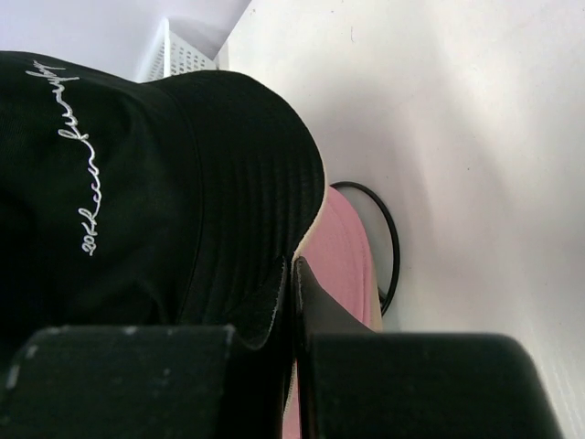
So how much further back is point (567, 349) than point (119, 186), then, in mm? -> About 47 mm further away.
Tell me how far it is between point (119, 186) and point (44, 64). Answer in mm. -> Roughly 59 mm.
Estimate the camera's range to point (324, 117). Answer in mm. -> Close to 374 mm.
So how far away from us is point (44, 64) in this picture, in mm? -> I'd estimate 141 mm.
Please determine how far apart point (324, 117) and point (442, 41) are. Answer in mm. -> That's roughly 138 mm.
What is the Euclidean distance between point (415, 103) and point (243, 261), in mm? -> ~207 mm
